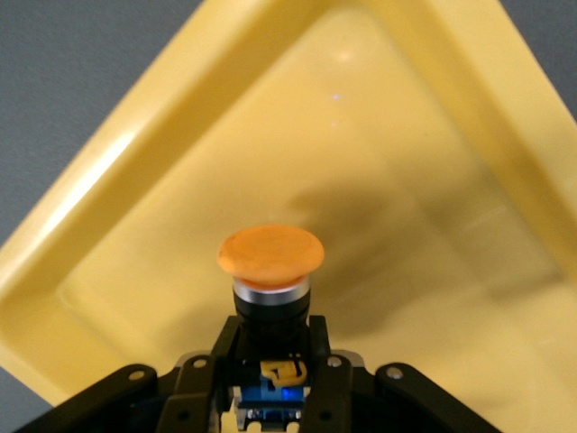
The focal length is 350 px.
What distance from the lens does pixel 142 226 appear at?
171mm

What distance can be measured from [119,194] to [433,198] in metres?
0.136

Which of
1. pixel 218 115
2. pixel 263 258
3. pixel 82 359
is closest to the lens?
pixel 263 258

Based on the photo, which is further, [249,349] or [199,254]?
[199,254]

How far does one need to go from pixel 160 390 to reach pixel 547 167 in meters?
0.154

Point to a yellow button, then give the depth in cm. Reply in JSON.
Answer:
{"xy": [270, 253], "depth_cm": 12.5}

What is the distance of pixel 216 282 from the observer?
177mm

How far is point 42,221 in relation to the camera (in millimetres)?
141

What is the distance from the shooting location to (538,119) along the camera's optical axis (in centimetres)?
11.8

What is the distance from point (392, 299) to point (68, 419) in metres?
0.133

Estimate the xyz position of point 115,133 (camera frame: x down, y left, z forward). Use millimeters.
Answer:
(-30, 63, 125)

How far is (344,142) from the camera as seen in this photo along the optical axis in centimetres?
14.5

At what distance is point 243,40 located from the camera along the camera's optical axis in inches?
4.69

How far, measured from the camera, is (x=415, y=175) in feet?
0.479

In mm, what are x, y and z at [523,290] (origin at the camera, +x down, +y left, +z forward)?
(34, -107, 159)

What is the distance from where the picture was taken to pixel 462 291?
16.3cm

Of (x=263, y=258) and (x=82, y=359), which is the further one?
(x=82, y=359)

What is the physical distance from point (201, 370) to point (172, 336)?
9.1 cm
